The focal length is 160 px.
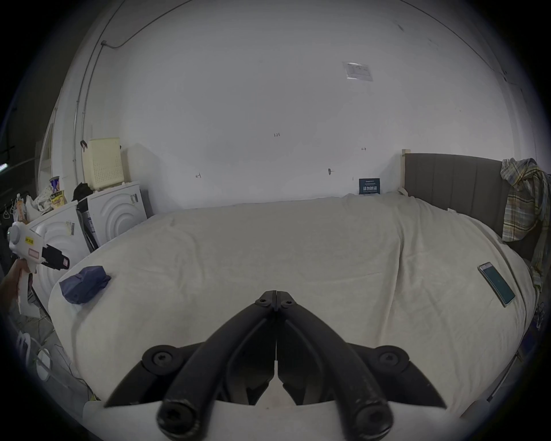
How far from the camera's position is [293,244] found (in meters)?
0.496

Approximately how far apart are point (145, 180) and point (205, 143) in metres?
0.779

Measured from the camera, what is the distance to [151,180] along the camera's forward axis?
48.17 inches

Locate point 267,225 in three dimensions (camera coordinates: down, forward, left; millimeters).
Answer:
(21, 669, 35)

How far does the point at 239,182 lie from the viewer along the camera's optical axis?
115.4cm

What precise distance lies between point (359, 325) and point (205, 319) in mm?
278

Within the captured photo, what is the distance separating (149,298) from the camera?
297 millimetres

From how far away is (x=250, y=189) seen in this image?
3.818 feet

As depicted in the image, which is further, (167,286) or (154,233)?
(154,233)

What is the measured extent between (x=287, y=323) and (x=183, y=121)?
1.478 metres

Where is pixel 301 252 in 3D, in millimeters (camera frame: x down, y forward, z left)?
(89, 453, -73)

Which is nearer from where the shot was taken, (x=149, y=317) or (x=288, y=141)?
(x=149, y=317)

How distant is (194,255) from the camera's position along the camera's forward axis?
481 mm

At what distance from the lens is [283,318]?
0.075 m

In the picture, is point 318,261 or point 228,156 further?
point 228,156

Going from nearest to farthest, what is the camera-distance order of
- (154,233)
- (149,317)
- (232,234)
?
(149,317), (232,234), (154,233)

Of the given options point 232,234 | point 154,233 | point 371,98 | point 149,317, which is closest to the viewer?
point 149,317

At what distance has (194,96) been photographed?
943 mm

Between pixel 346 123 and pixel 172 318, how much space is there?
1319mm

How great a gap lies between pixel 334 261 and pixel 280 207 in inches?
22.65

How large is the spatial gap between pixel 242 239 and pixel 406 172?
1174mm

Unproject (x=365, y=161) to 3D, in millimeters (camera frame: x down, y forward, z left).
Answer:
(-426, 1013, -651)

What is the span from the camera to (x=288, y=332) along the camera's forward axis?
2.72 inches
